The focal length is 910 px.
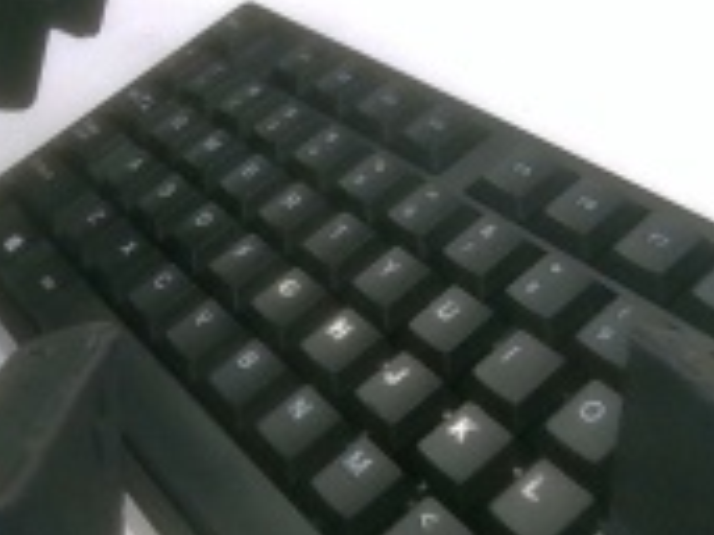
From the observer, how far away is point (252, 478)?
0.583ft

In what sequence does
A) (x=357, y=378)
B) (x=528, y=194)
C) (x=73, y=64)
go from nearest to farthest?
(x=357, y=378), (x=528, y=194), (x=73, y=64)

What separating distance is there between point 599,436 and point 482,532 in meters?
0.027

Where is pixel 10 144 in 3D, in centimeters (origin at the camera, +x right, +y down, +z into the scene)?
(-12.3, -4.4, 31.7)

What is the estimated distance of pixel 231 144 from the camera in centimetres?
25.1

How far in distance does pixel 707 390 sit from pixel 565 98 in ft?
0.631

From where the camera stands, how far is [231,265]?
0.219 metres

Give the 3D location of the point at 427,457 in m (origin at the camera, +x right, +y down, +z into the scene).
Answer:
(0.013, 0.036, 0.170)

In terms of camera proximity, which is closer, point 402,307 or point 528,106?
point 402,307

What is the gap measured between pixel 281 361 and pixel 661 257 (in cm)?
8.1

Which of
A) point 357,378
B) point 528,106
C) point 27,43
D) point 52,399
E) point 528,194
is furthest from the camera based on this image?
point 528,106

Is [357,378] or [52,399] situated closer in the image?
[52,399]

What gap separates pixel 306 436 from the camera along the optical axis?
7.08 inches

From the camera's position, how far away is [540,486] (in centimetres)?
16.1

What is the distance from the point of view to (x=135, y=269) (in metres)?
0.227

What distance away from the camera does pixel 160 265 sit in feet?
0.743

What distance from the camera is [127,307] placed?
0.221 m

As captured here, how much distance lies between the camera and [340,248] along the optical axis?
21.3cm

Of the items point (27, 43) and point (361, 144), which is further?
point (361, 144)

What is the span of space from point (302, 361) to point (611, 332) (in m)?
0.063

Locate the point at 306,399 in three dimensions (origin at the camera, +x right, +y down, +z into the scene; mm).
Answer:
(-11, 27, 186)

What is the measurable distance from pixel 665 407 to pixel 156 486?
124 millimetres

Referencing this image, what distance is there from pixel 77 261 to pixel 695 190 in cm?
16.0
